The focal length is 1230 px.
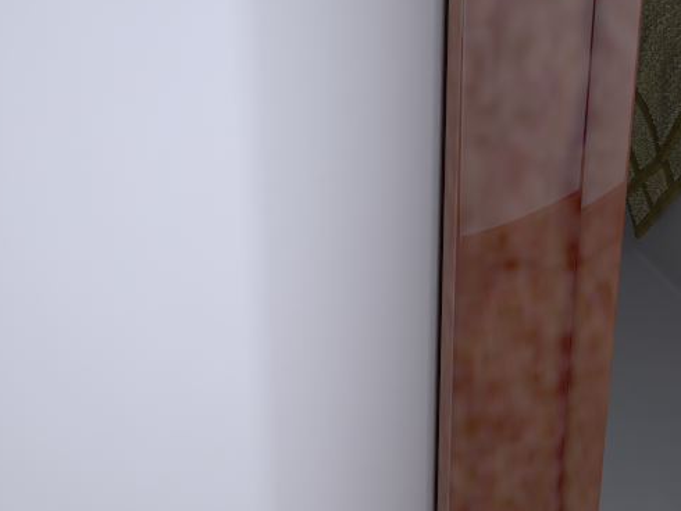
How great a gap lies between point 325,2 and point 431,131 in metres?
0.08

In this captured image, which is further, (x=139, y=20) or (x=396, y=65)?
(x=396, y=65)

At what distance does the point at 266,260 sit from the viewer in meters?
0.57

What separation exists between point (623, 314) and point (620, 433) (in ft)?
1.18

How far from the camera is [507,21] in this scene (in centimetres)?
49

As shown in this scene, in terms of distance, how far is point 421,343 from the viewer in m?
0.61

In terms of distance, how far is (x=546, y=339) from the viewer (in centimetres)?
56

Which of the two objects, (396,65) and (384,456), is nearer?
(396,65)

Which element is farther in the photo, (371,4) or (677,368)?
(677,368)

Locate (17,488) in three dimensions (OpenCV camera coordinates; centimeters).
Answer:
(-15, 11, 59)

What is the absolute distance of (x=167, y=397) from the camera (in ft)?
1.94

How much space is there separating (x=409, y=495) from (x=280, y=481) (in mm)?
71

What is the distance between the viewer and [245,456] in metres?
0.62

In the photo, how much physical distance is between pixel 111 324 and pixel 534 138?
21cm

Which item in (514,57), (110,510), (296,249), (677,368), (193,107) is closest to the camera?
(514,57)

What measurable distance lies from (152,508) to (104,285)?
5.0 inches

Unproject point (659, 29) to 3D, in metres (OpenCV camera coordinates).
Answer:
(0.54, -0.38, 2.06)

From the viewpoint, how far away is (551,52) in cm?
50

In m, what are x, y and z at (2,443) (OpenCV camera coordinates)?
(-0.16, 0.09, 0.58)

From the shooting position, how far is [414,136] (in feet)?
1.84

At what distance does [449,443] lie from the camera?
58cm

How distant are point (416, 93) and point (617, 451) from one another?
129 cm

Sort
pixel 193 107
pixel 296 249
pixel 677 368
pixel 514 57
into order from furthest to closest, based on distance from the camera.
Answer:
pixel 677 368, pixel 296 249, pixel 193 107, pixel 514 57
